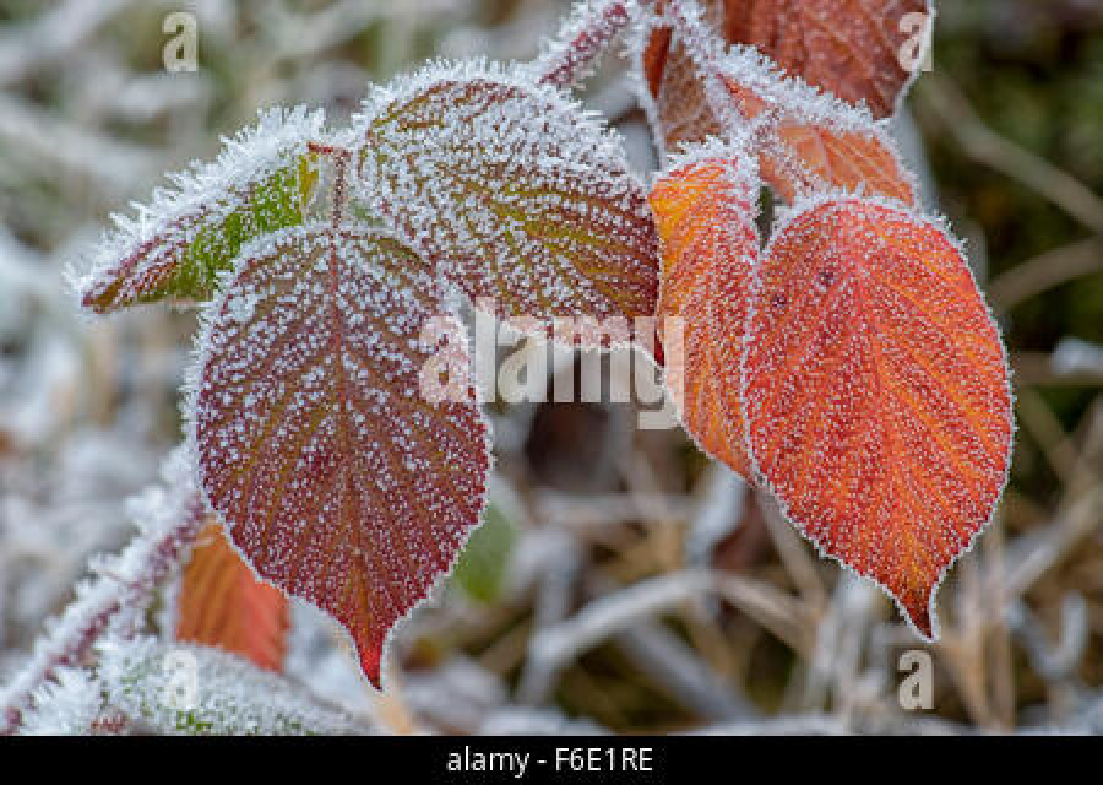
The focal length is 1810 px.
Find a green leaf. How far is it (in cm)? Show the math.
Position in the image: (207, 219)
Edge pixels: (87, 307), (319, 133)
Apparent span = sqrt((319 - 87)^2 + (307 - 133)^2) = 290 px
True span: about 4.0 cm
Distance = focal length * true span / apparent span = 1810 * 4.0 / 290 = 25.0 cm
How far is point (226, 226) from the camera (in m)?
0.248
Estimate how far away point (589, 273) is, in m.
0.241
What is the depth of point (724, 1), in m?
0.301
